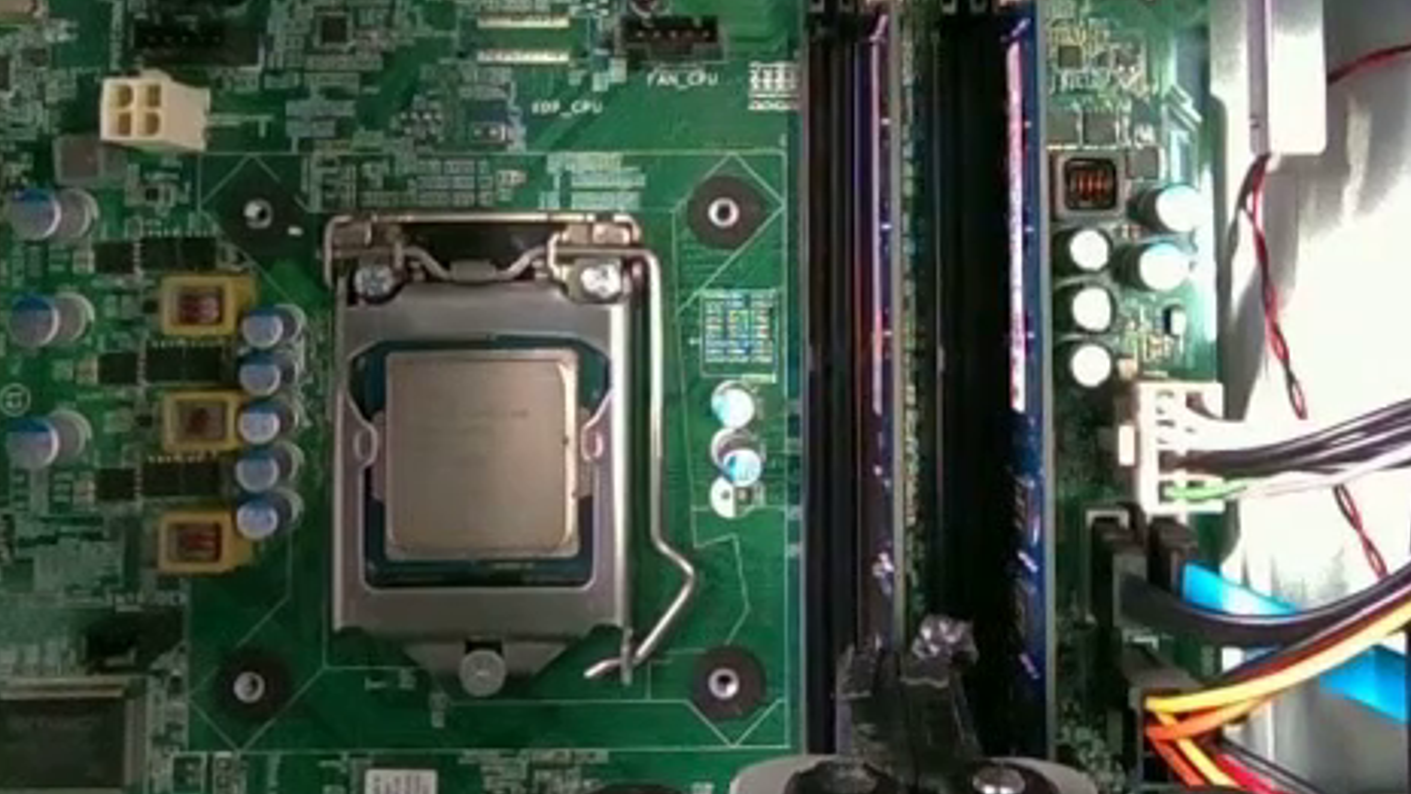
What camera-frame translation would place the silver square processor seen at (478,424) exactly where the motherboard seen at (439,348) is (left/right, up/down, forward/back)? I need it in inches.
left by 0.3in; up by 0.5in; forward by 0.0in
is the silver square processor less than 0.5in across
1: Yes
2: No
2
